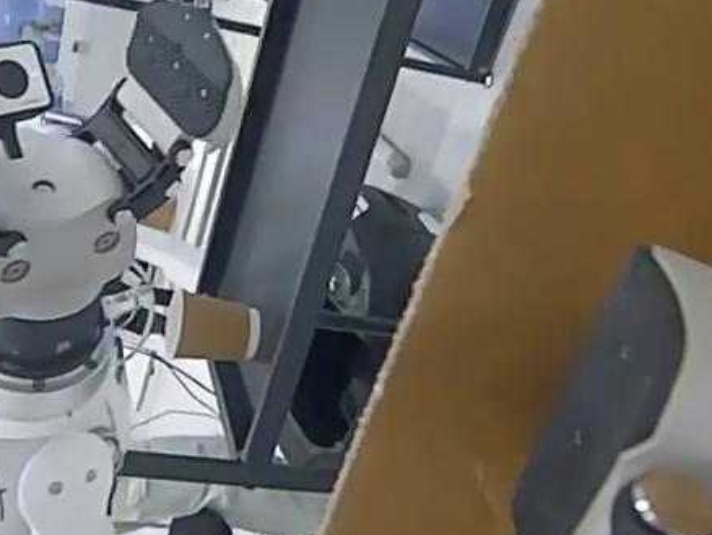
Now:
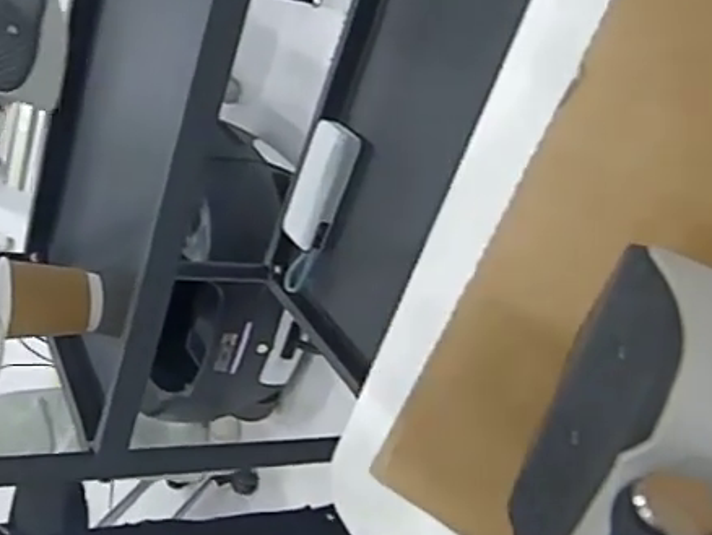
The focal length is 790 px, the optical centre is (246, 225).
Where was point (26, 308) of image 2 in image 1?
[194, 333]
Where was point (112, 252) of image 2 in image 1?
[269, 288]
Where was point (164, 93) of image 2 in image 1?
[321, 156]
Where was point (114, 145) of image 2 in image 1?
[280, 197]
